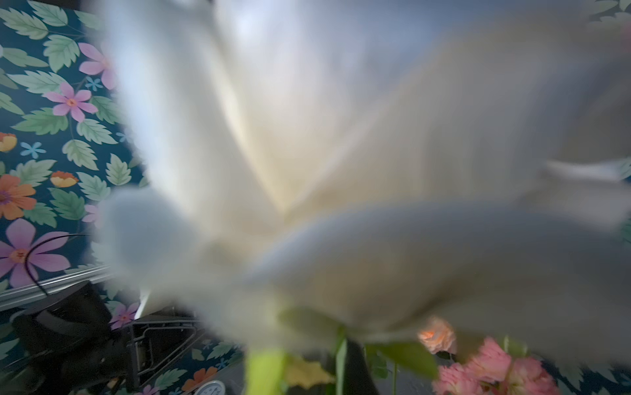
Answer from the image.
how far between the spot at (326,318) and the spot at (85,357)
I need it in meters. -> Just about 0.387 m.
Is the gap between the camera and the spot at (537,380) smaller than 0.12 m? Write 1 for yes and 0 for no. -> 0
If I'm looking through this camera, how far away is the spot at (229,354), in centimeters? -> Looks like 77.1 cm.
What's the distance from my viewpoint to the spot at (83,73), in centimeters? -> It's roughly 49.2 cm from the lens.
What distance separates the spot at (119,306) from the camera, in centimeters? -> The camera is 57.3 cm from the spot at (119,306).
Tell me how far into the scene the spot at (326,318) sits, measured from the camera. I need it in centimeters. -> Estimated at 8.1 cm.
